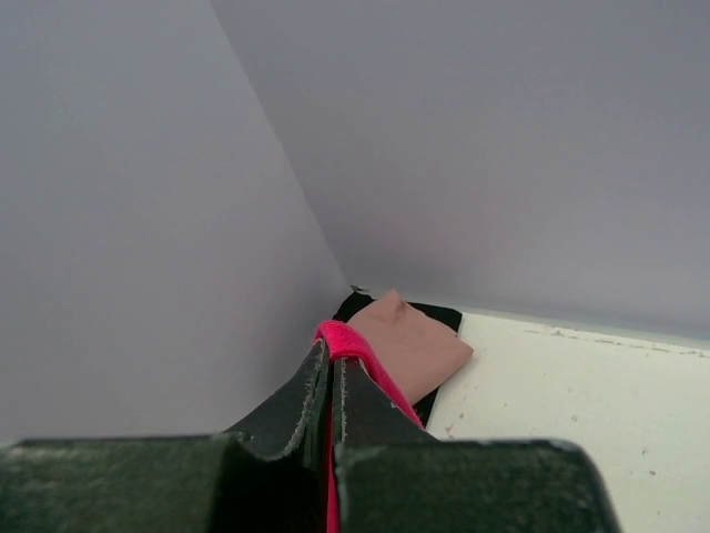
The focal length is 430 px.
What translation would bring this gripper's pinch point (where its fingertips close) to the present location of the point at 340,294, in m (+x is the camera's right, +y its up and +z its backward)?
(-0.042, -0.031, -0.828)

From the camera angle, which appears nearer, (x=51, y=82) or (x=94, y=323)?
(x=51, y=82)

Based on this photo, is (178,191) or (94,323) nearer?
(94,323)

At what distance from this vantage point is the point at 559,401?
2.136ft

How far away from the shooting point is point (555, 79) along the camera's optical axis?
1.581 ft

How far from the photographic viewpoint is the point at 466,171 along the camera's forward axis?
629mm

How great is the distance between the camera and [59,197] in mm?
488

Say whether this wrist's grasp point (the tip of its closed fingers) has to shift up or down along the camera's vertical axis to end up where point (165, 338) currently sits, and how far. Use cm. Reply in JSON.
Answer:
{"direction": "down", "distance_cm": 7.3}

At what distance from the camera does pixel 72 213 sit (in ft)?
1.64

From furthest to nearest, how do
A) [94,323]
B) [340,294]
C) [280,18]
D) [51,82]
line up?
1. [340,294]
2. [280,18]
3. [94,323]
4. [51,82]

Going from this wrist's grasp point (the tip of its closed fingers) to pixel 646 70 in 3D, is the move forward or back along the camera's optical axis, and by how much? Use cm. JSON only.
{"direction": "forward", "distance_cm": 28.9}

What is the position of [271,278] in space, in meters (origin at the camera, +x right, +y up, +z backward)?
(-0.165, -0.015, -0.785)

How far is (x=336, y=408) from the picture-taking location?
86 mm

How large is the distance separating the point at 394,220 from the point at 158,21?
0.46m

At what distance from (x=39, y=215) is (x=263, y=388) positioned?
0.46 meters

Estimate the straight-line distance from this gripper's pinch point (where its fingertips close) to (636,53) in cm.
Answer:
46.7

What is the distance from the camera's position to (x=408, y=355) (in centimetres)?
72.4

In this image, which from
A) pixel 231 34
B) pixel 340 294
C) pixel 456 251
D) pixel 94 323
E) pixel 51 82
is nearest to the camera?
pixel 51 82

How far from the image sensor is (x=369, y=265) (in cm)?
90.6

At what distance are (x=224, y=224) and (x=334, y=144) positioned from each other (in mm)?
220

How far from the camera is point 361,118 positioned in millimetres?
644

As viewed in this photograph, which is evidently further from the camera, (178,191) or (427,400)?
(427,400)

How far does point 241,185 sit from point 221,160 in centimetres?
5.5

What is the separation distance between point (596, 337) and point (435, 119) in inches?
17.32

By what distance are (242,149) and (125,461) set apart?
722 millimetres

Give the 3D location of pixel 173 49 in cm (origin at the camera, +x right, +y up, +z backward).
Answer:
(-25.7, 30.1, -58.4)

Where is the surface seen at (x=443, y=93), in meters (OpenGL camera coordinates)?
(0.105, 0.227, -0.556)
